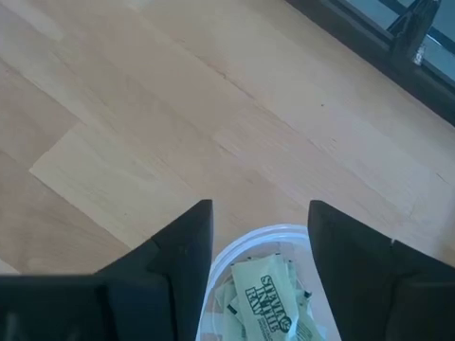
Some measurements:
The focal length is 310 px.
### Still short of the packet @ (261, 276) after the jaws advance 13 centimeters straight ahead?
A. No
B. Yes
A

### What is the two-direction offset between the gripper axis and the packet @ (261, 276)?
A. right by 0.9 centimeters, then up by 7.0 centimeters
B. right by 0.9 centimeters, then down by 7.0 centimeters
B

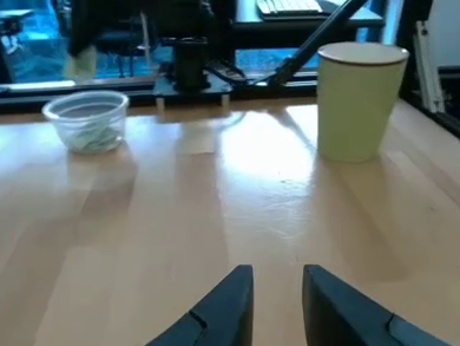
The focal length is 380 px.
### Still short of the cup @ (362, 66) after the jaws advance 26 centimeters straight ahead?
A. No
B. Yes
B

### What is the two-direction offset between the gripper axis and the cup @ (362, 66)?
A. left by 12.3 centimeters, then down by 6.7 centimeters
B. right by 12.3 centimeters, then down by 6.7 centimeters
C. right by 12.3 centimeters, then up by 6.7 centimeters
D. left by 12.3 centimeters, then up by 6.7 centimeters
C

